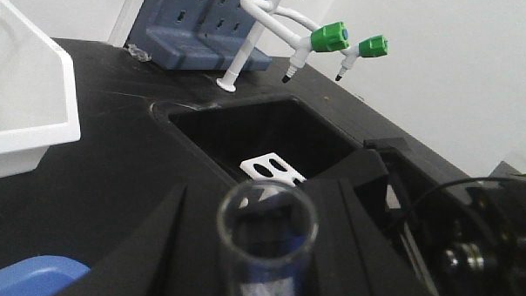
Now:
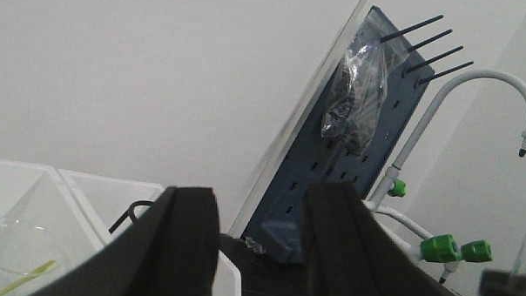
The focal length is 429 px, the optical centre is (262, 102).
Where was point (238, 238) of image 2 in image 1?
[120, 46]
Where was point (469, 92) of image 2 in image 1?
out of view
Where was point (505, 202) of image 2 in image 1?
[413, 8]
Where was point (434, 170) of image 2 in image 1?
out of view
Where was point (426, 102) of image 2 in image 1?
out of view
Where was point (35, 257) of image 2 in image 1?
out of view
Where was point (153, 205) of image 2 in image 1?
on the gripper
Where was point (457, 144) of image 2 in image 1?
out of view
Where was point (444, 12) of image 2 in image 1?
out of view
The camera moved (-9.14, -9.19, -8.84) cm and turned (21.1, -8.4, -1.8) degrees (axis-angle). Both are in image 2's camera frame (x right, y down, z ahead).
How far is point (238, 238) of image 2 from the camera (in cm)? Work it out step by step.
Match in image 1: (120, 46)
Lens distortion: small
With the camera's turn undone = (120, 46) rotated by (-21.1, 8.4, 1.8) degrees = (185, 202)
Disparity in x = 185 - 238 = -53 px
Pixels from centre = 185 - 262 = -77 px
Depth = (focal length * move right - pixels from centre * move ahead) / disparity = (429 * (-9.14) - (-77) * (-8.84)) / (-53) = (-3921.06 - 680.68) / (-53) = -4601.74 / (-53) = 86.8 cm
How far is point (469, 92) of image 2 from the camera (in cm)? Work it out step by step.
Match in image 1: out of view, so can't triangulate
Depth ~ 135.1 cm
